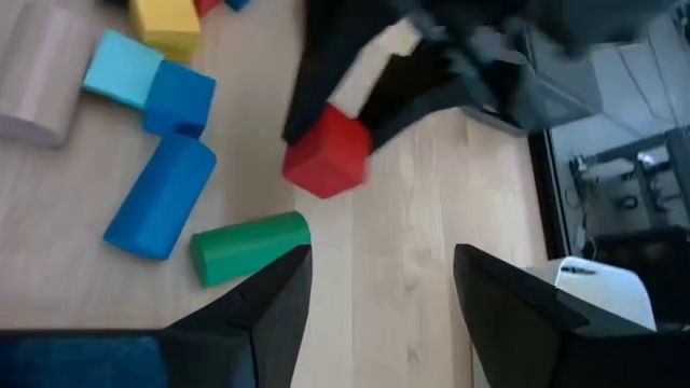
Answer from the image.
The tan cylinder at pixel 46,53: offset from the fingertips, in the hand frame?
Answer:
Go 0.148 m left, 0.061 m up and 0.075 m forward.
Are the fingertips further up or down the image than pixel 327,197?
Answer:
In the image, the fingertips appear further down.
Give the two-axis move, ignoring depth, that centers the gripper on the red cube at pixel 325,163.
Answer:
The offset is 0.021 m left and 0.015 m up.
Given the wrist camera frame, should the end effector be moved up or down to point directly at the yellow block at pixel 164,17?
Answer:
Shift up.
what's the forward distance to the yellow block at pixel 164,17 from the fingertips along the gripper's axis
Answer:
0.116 m.
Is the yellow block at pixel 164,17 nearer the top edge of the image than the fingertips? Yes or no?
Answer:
Yes.
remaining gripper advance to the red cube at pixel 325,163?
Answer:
The red cube at pixel 325,163: 0.052 m.
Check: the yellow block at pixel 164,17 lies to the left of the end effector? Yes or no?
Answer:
Yes
